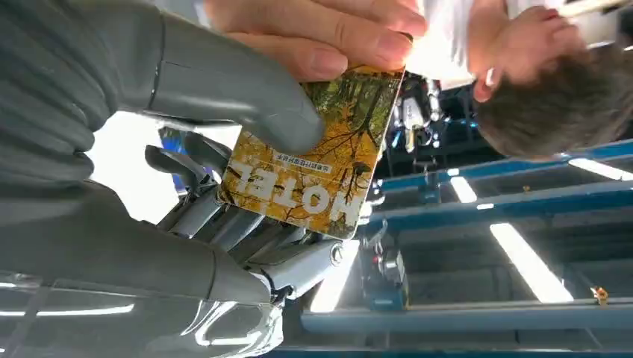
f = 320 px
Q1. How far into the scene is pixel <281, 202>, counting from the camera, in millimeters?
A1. About 126 mm.

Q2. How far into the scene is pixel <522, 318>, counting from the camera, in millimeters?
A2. About 1870 mm.

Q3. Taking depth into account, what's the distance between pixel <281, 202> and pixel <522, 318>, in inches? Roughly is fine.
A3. About 89 in.

